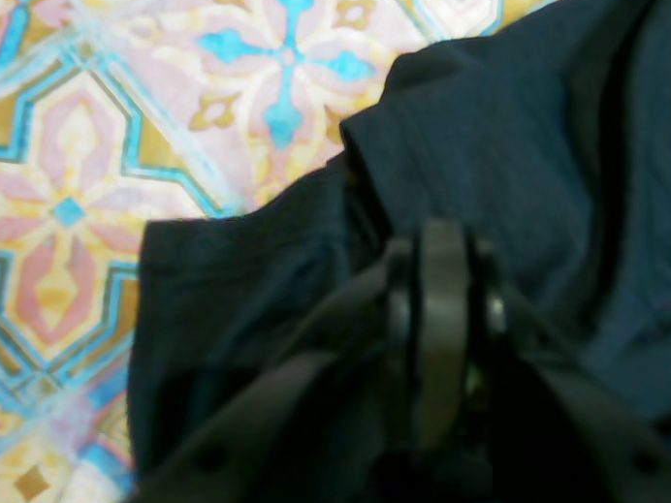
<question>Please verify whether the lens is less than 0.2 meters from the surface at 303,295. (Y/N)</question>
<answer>Y</answer>
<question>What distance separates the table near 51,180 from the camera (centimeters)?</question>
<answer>About 18.6 centimeters</answer>
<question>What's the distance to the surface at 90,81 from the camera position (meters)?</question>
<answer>About 0.191 meters</answer>
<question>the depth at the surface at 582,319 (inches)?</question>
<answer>About 6.4 inches</answer>
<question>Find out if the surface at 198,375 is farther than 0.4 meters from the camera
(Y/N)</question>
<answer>N</answer>
